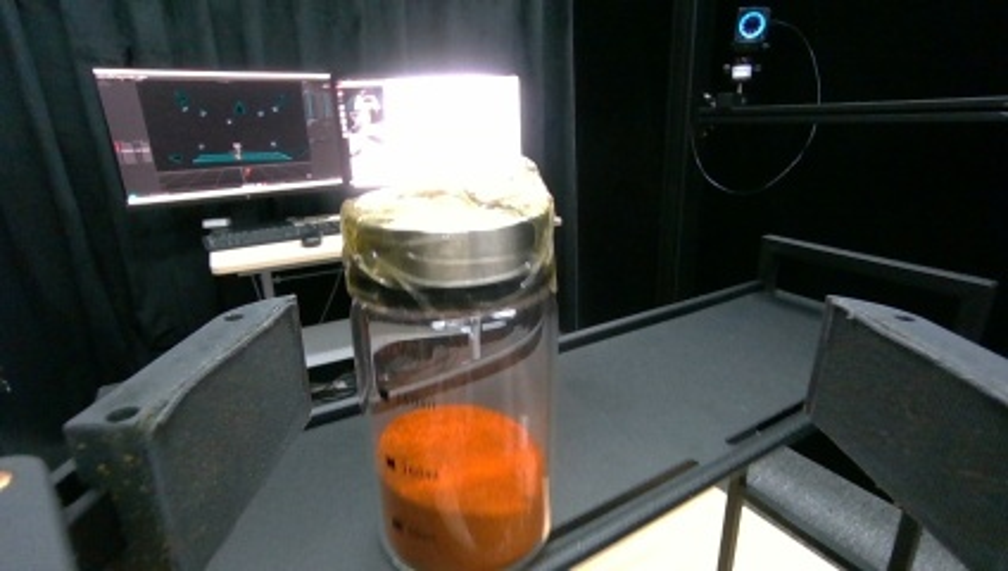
- If the image were wrongly displayed as its mirror image, which way would one look from the jar to find the monitor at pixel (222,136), right or left?
- Right.
- Suppose the robot is aiming for the jar but is positioned above the monitor by mistake. To fix this, should it move right or left?
- Right.
- Cropping in from just one edge, from which edge, bottom or top, would the monitor survive longer than the jar?
- Bottom.
- Suppose a haze effect is added that grows stronger toward the bottom of the picture; which of the monitor or the jar looks hazier?
- The jar.
